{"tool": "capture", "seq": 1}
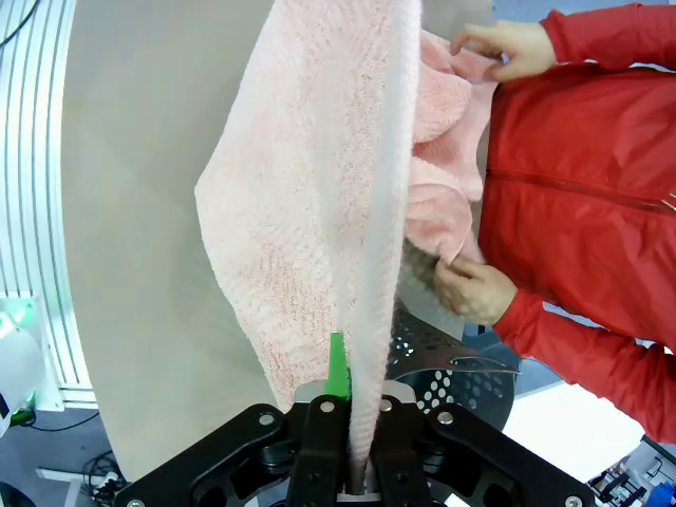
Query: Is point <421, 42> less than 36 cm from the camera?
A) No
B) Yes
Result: A
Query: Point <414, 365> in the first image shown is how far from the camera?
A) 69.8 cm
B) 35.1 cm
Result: B
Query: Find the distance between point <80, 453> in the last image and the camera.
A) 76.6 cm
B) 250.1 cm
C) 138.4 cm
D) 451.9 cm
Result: C
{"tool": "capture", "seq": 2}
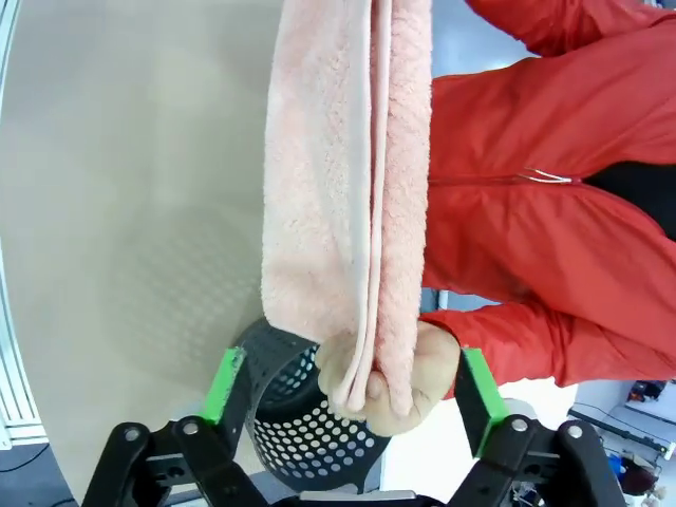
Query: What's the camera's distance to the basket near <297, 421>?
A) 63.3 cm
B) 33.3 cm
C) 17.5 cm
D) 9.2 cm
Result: A
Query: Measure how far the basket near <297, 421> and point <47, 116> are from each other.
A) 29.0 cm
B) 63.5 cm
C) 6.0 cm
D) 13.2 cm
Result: B
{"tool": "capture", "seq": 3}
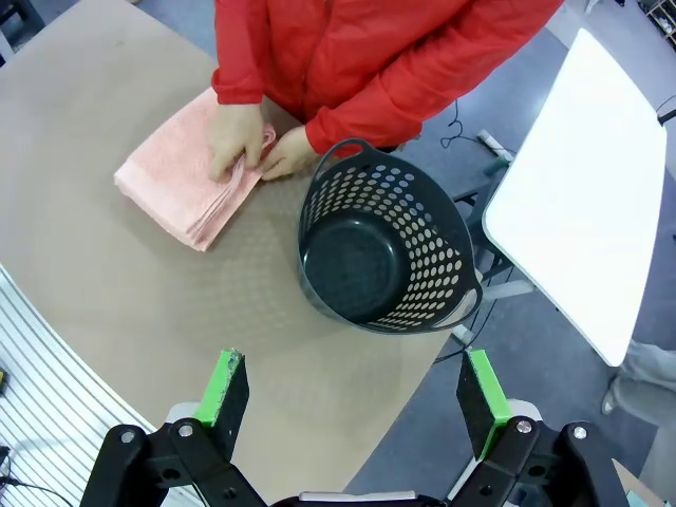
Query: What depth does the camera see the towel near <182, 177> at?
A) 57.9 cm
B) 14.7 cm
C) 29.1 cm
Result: A
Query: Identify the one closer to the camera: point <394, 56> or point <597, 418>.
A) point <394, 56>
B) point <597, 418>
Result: A
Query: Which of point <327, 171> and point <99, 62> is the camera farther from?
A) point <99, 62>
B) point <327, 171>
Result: A
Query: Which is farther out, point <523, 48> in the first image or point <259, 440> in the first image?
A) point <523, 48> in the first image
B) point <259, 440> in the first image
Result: A
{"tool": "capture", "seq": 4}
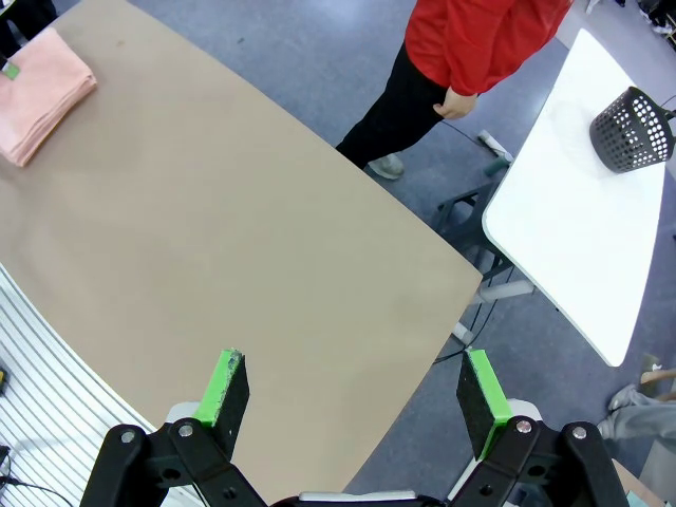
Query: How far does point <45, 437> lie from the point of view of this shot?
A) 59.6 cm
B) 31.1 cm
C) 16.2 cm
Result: A
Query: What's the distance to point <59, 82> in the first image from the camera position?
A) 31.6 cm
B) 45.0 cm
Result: B
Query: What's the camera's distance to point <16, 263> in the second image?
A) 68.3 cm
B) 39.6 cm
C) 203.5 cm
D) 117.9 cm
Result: B
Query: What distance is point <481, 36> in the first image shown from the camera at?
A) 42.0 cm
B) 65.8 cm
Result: A
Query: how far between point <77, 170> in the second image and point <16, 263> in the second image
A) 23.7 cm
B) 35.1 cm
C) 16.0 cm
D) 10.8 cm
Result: C
